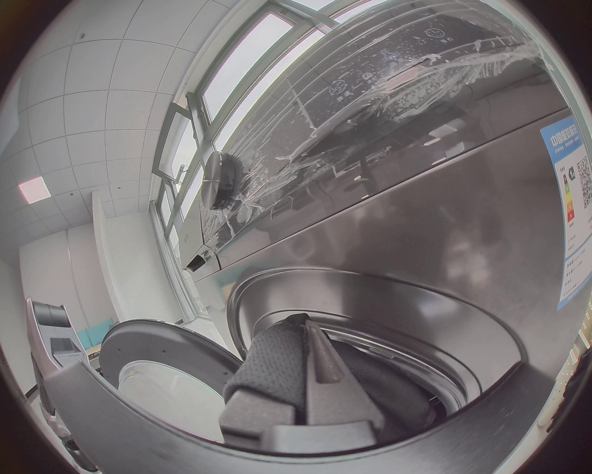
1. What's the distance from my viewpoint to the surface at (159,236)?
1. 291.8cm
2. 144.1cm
1.
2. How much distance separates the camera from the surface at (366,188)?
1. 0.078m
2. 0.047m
1.
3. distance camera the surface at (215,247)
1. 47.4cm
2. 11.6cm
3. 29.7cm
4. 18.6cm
4.
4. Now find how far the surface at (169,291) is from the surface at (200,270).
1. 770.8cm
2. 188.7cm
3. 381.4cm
3.
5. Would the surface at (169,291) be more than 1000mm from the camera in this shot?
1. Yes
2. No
1.
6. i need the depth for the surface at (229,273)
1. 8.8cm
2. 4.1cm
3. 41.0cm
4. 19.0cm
4.
